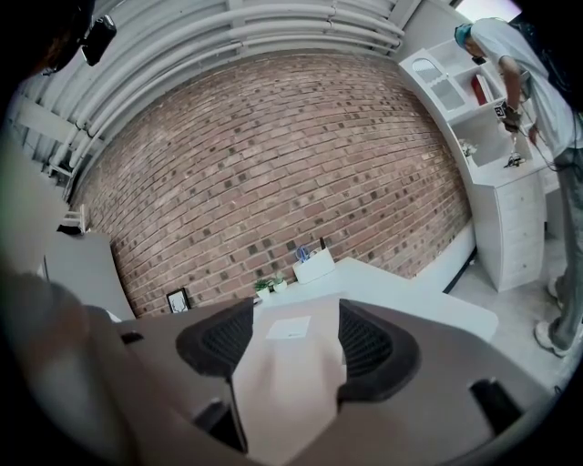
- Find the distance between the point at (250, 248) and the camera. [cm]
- around 66.2 centimetres
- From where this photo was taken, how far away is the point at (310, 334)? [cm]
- around 20.7 centimetres
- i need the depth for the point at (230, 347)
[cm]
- around 6.3 centimetres
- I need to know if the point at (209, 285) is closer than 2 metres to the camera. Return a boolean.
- true
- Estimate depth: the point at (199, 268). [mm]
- around 638 millimetres
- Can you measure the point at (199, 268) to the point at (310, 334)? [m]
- around 0.682 metres
